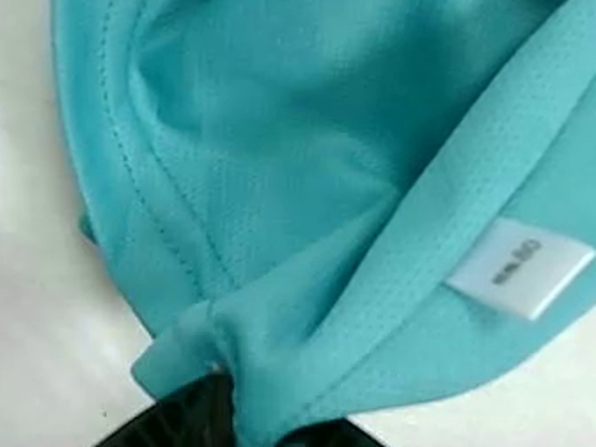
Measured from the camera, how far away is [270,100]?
0.146 metres

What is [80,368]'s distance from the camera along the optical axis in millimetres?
175

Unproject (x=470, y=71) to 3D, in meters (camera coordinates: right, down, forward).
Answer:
(0.031, -0.027, 0.149)

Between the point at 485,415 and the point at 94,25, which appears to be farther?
the point at 485,415

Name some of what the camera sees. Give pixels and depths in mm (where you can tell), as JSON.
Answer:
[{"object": "teal shirt", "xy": [398, 77], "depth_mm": 148}, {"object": "white label", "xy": [524, 270]}]

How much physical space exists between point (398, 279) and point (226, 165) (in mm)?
39

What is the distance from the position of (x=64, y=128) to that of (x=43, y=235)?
1.16 inches

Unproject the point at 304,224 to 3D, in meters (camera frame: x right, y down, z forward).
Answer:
(0.001, 0.000, 0.151)

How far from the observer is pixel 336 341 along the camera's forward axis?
0.421 feet

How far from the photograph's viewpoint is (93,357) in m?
0.174

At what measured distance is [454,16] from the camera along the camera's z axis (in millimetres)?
145

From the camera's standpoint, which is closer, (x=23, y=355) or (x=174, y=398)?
(x=174, y=398)

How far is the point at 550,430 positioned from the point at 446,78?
9.7 cm

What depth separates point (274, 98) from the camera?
0.480ft

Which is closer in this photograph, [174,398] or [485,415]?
[174,398]

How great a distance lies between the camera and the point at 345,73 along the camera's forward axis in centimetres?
14.6

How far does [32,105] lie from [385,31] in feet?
0.215

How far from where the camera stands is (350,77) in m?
0.146
